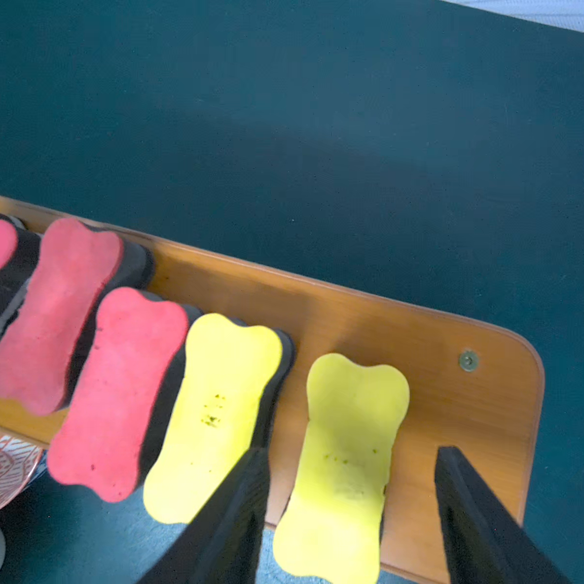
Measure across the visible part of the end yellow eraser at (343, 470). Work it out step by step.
Real size ≈ 3.1 cm
Edge pixels: (298, 462), (389, 478)
Apparent size = sqrt((389 - 298)^2 + (478 - 462)^2) = 92 px
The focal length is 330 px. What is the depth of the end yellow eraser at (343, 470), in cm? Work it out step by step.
Distance = focal length * real size / apparent size = 330 * 3.1 / 92 = 11.1 cm
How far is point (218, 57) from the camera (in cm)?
34.7
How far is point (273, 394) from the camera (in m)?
0.132
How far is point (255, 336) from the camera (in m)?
0.124
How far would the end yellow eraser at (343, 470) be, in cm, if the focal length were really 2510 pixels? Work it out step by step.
Distance = focal length * real size / apparent size = 2510 * 3.1 / 92 = 84.6 cm
